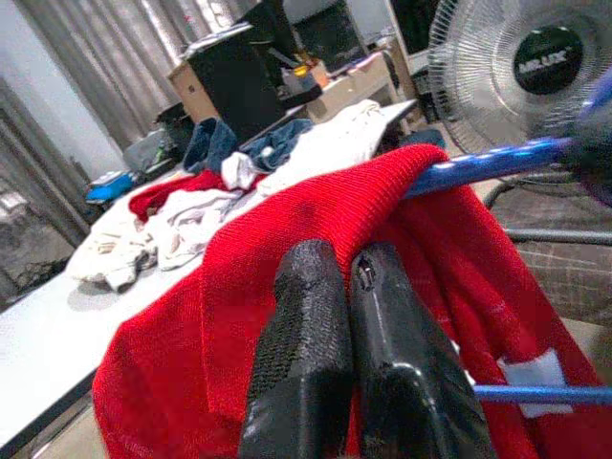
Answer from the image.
> Please report the distance between the lens and the point at (137, 225).
Measured from the camera, the point at (137, 225) is 769 millimeters away.
> What's the camera depth reading for the point at (431, 55)?
The camera sees the point at (431, 55) at a depth of 752 millimeters.
> Quick one: depth of the point at (307, 290)?
The scene depth at the point at (307, 290) is 71 millimeters.
> Which is closest to the camera between the point at (608, 137) and the point at (182, 81)?
Of the two, the point at (608, 137) and the point at (182, 81), the one nearest the camera is the point at (608, 137).
> is the point at (285, 255) closer than 50 millimeters to the camera
Answer yes or no.
No.
> how far is it the point at (268, 251) to the point at (307, 290)
The point at (268, 251) and the point at (307, 290) sit about 48 millimeters from each other.
> I need to know: is the point at (268, 251) over 70 millimeters from the camera? Answer yes or no.
Yes.
> Between the point at (285, 255) and the point at (137, 225), how far is it?
The estimated distance from the point at (285, 255) to the point at (137, 225) is 757 millimeters.
